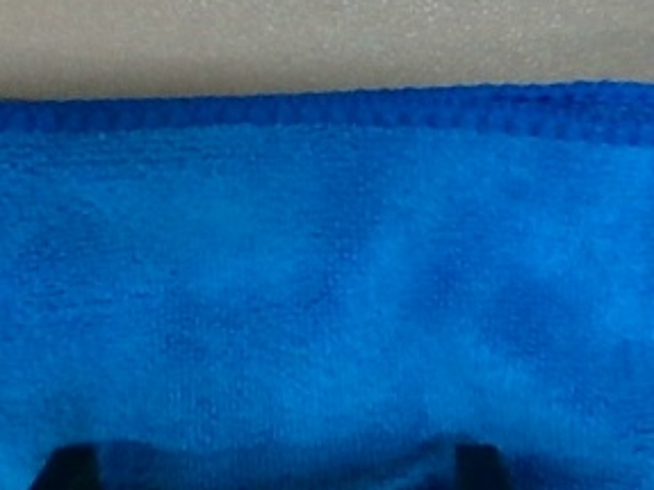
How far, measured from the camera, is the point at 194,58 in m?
0.142

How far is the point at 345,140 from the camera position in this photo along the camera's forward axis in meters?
0.145

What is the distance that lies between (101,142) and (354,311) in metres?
0.050

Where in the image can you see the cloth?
(283, 272)

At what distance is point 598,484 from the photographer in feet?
0.512

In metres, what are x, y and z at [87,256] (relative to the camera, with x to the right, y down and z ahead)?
(-0.040, 0.002, 0.147)

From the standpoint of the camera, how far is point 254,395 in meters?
0.153

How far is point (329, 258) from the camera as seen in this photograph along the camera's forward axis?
14.8 cm

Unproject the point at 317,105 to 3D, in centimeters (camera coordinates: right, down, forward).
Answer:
(-0.2, -2.3, 14.4)

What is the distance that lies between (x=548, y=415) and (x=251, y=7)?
85 millimetres

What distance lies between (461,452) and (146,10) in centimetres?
9.1

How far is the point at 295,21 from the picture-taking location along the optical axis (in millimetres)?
141

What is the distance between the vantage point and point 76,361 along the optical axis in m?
0.151

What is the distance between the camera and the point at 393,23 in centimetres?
14.2

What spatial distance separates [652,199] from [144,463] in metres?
0.098
